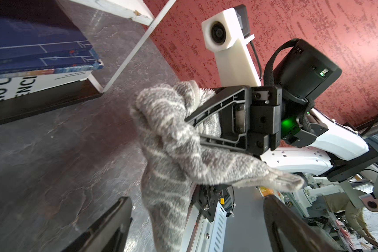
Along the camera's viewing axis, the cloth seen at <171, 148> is 4 inches out.
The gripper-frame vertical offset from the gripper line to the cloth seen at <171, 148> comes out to 1 inch up.
